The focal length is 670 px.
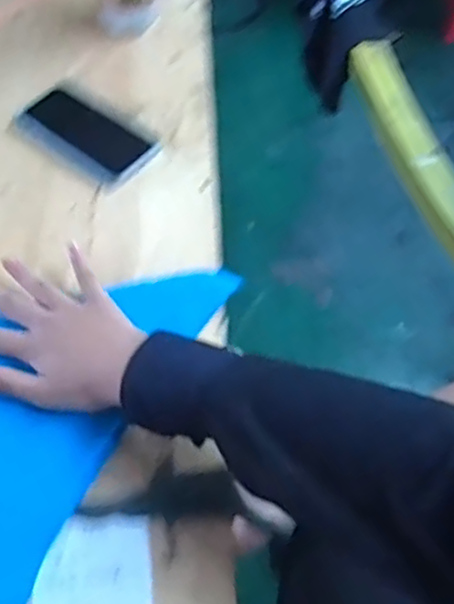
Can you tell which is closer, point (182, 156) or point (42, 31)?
point (182, 156)

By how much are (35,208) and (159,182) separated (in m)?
0.117

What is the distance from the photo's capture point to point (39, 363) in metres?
0.496

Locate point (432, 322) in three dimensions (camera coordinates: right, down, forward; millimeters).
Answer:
(425, 42, 1407)

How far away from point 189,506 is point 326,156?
1.359 m

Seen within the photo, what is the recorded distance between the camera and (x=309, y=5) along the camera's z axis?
109.9 cm

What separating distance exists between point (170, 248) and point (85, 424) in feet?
0.607

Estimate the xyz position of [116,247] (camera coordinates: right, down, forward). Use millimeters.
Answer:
(-98, -48, 589)

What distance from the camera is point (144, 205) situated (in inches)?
24.23

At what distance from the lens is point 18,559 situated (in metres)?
0.450

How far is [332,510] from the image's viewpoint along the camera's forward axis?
0.386 metres

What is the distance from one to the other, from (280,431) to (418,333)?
1101mm

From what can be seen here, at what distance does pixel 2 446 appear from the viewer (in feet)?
1.510

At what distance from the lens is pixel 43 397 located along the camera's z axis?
479 mm

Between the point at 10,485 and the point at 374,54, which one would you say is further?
the point at 374,54

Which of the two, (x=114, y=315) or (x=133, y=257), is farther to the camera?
(x=133, y=257)

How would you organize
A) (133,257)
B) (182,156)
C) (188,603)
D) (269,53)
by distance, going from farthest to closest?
(269,53), (182,156), (133,257), (188,603)

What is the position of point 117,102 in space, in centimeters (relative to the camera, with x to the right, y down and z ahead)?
(-11.2, -20.3, 67.5)

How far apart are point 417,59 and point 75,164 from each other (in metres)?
1.679

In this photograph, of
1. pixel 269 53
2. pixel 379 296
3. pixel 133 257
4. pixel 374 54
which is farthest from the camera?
pixel 269 53

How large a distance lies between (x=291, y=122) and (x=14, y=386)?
1.463 meters

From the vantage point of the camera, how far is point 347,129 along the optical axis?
5.402ft

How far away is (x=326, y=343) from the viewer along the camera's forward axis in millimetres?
1442
